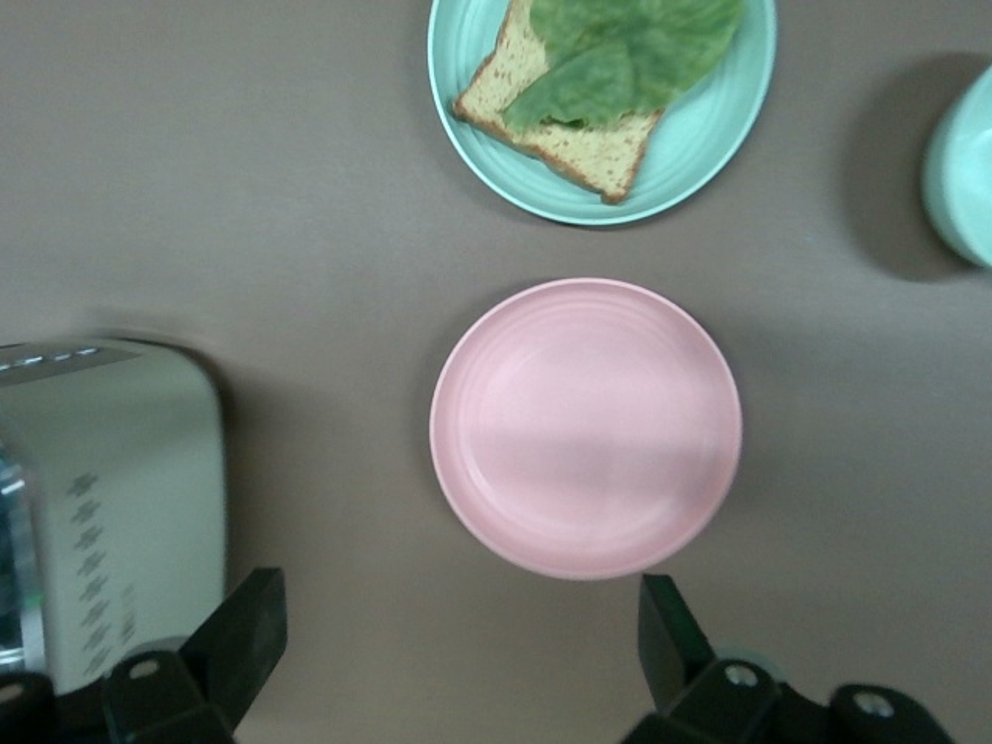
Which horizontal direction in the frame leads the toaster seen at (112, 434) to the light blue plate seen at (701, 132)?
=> right
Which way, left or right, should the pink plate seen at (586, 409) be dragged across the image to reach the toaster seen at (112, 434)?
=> left
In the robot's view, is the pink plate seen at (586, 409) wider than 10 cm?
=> yes
